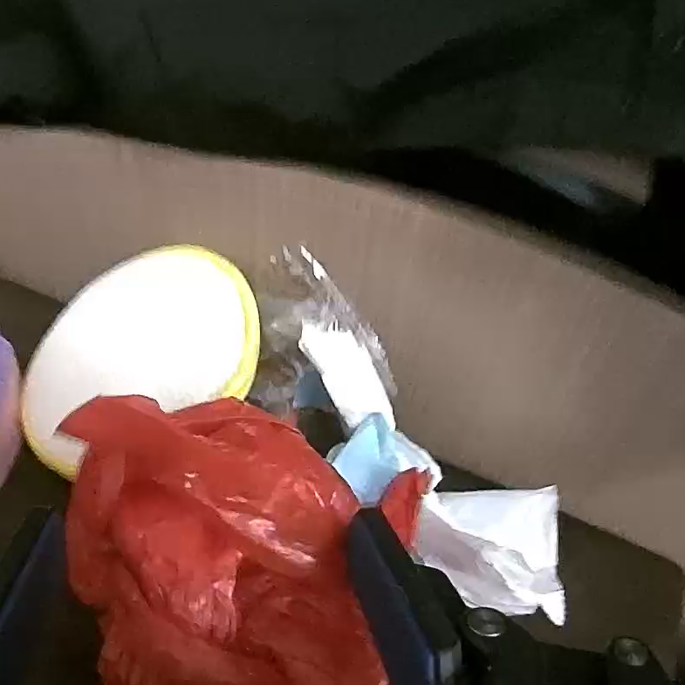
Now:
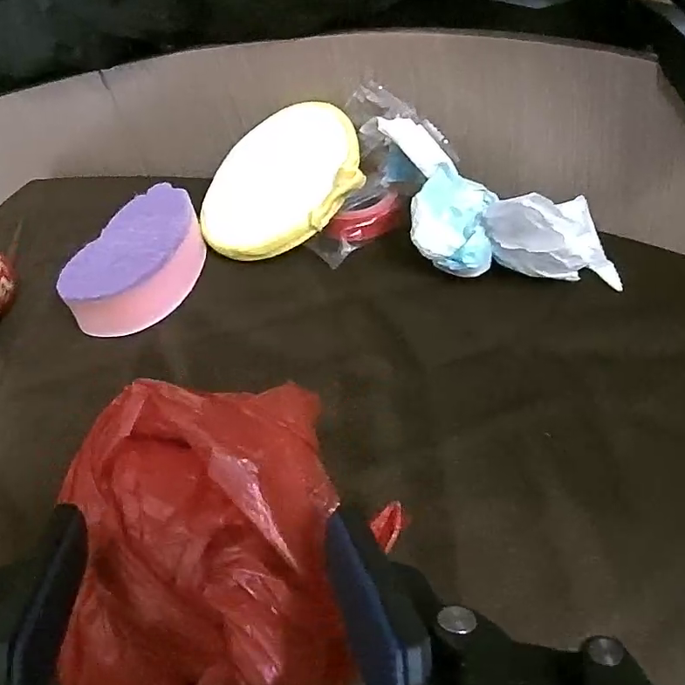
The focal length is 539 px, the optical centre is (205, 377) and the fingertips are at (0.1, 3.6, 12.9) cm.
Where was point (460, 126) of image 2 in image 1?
[410, 340]
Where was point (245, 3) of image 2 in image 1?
[149, 91]
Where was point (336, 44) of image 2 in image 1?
[264, 178]
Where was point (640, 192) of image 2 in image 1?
[619, 477]
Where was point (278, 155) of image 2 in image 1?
[152, 315]
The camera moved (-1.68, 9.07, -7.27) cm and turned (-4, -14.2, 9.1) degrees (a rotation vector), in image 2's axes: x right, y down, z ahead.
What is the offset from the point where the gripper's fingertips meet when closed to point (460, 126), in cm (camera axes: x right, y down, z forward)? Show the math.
Match in image 1: (410, 340)
Lens distortion: too large to triangulate
Estimated depth ~ 24.0 cm
Right of the camera ~ 13.5 cm
Down from the camera ~ -13.4 cm
From the fingertips = (right, down, depth) - fingertips = (13.5, -13.4, 24.0) - (0.1, 3.6, 12.9) = (13.4, -17.0, 11.1) cm
If I closed now, would that point be between the fingertips? no
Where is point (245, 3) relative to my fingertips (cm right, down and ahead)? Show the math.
Match in image 1: (149, 91)
Lens distortion: too large to triangulate
Estimated depth ~ 24.3 cm
Right of the camera ~ 2.2 cm
Down from the camera ~ -20.6 cm
From the fingertips = (right, down, depth) - fingertips = (2.2, -20.6, 24.3) - (0.1, 3.6, 12.9) = (2.1, -24.2, 11.4) cm
If I closed now, would that point be between the fingertips? no
